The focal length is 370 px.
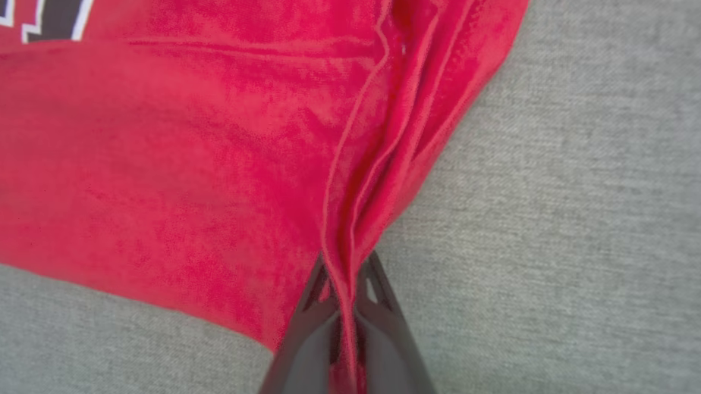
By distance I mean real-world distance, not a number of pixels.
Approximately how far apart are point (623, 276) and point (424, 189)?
5.8 cm

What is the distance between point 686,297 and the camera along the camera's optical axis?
0.324 ft

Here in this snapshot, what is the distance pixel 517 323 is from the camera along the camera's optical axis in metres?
0.106

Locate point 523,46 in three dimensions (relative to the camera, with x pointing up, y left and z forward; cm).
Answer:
(4.2, -4.9, 10.9)

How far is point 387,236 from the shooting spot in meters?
0.113

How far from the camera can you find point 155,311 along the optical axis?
128 millimetres

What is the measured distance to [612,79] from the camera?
10.4cm

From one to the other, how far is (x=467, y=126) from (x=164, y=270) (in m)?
0.108

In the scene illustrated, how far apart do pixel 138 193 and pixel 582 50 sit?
0.466 ft

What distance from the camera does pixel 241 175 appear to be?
0.115 m

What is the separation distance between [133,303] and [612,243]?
15.5 centimetres

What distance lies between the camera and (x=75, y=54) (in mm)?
123

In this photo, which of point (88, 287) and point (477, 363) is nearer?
point (477, 363)

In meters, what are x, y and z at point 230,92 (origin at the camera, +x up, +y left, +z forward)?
(0.032, 0.037, 0.114)

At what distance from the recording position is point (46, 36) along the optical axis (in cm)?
12.8

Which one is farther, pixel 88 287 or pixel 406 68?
pixel 88 287

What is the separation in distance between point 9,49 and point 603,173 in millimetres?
203

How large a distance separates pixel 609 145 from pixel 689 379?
67mm

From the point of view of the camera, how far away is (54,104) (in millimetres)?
127

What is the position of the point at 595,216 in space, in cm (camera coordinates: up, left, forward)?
(-0.5, -6.7, 10.3)
